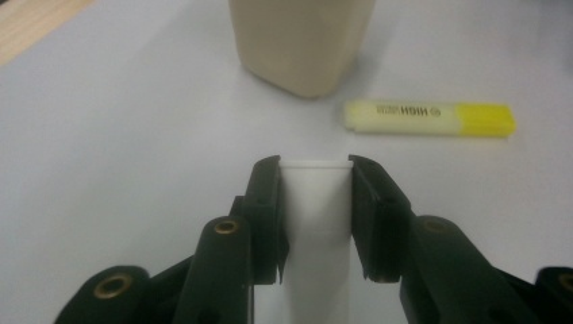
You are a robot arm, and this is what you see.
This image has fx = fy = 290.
I'm trying to figure out if the surface at (535, 116) or the surface at (22, 231) is closer to the camera. Which?
1. the surface at (22, 231)
2. the surface at (535, 116)
=> 1
In this picture, how far from the camera is the surface at (31, 227)?
1. 3 inches
2. 7 inches
3. 11 inches
4. 4 inches
=> 2
Quick one: the surface at (234, 155) nearer the lens than the surface at (296, 30)?
1. No
2. Yes
=> 1
How far away does the surface at (445, 126) sit from the point where this was shot?
1. 4 inches
2. 8 inches
=> 2
What's the distance to the surface at (20, 149) from the camera position?
1. 14 inches
2. 4 inches
3. 8 inches
4. 25 inches
=> 3
